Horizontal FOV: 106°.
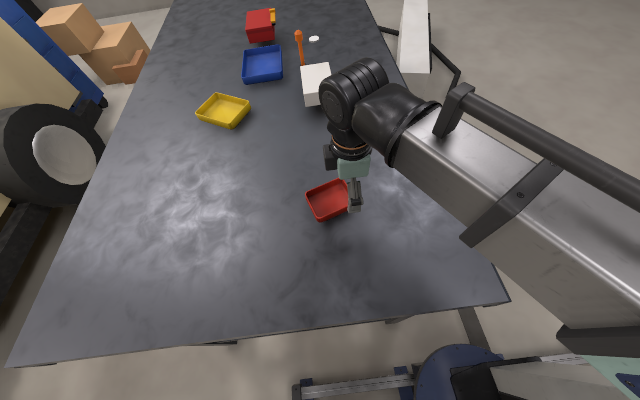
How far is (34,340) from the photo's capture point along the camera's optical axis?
0.482 metres

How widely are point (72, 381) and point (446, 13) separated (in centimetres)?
432.8

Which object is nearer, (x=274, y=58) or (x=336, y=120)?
(x=336, y=120)

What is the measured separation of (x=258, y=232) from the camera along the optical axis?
0.556m

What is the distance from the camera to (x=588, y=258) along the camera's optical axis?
0.162 meters

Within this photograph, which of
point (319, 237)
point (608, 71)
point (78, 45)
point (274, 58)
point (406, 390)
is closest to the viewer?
point (319, 237)

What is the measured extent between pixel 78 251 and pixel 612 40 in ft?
13.051

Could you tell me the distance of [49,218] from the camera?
1.795 meters

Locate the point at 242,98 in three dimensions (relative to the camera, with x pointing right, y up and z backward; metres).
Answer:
(-0.259, 0.339, -0.814)

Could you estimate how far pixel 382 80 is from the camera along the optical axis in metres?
0.297

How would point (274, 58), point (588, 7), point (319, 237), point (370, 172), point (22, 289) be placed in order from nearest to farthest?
1. point (319, 237)
2. point (370, 172)
3. point (274, 58)
4. point (22, 289)
5. point (588, 7)

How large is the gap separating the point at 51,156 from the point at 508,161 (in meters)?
2.265

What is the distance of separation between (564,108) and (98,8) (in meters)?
5.681

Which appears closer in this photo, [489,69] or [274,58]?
[274,58]

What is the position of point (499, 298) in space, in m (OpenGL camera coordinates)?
(0.326, -0.179, -0.443)

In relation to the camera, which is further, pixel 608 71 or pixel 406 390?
pixel 608 71

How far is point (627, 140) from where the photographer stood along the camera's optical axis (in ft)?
5.485

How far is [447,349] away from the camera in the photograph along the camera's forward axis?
971mm

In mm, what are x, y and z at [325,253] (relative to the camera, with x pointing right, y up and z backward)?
(12, -113, -516)

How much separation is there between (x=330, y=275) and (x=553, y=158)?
397 mm

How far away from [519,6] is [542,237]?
3885 millimetres

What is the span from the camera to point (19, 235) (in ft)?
4.660

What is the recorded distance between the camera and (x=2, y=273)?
1325 millimetres
